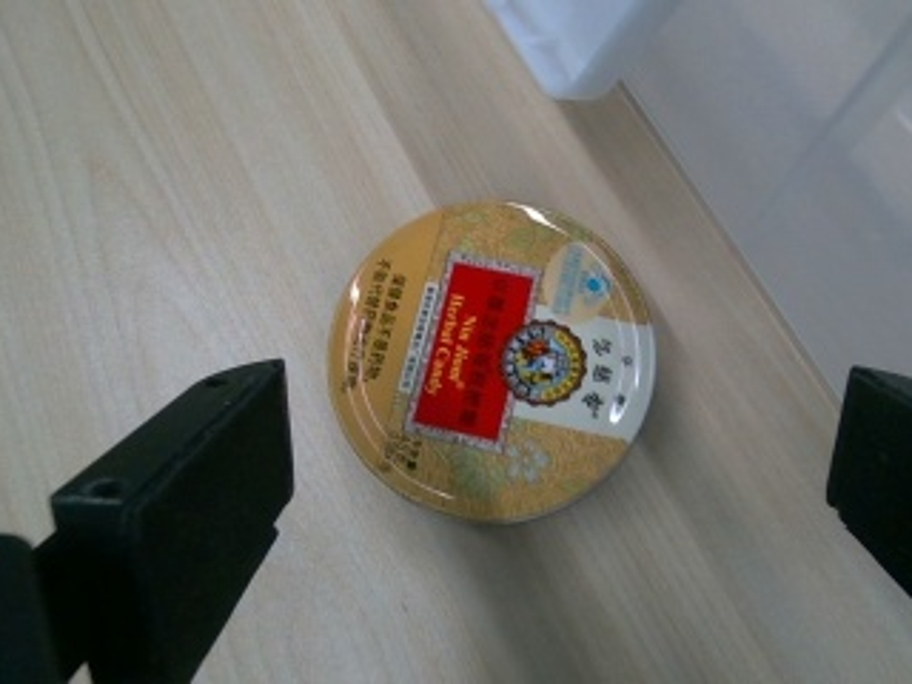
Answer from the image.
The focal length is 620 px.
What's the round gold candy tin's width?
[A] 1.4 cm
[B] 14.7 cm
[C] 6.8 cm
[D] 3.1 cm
C
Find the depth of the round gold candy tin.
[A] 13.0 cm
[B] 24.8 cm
A
